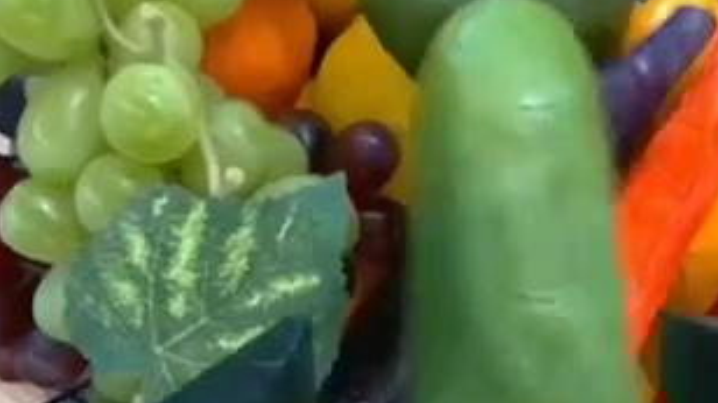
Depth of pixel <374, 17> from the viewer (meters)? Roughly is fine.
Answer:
0.17 meters.
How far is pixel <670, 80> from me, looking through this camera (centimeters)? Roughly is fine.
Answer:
17 centimeters.
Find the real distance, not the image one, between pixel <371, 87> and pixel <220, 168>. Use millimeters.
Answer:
61 millimeters.
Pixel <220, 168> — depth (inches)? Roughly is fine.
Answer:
6 inches.
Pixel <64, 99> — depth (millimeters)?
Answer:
147 millimeters.
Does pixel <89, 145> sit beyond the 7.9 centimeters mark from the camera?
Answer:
Yep.
